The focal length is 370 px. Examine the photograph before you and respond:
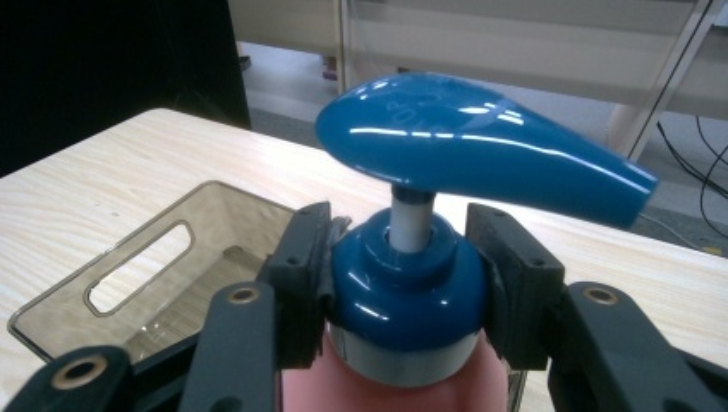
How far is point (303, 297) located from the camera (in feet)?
0.234

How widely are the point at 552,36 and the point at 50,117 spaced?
4.871 ft

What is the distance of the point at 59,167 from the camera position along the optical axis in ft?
1.512

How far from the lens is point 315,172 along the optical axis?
44.1 cm

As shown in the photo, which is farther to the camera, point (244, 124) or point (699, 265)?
point (244, 124)

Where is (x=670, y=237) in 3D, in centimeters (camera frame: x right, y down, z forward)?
(98.4, 10.3, 118.8)

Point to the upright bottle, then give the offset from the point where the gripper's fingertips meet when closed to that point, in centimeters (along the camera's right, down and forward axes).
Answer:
(404, 290), offset (-0.1, 1.0, -4.0)

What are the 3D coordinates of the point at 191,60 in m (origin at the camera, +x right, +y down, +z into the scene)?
(-0.605, -0.510, 1.306)

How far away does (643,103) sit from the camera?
1200 millimetres

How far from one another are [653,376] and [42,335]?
0.289m

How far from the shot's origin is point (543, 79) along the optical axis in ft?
4.196

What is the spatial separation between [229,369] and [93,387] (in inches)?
0.72

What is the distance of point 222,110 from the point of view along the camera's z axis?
140.6 cm

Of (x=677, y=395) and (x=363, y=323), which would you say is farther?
(x=363, y=323)

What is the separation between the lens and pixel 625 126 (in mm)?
1363

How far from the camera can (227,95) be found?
1.352 m

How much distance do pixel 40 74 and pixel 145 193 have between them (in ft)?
2.713

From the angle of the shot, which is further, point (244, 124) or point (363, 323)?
point (244, 124)
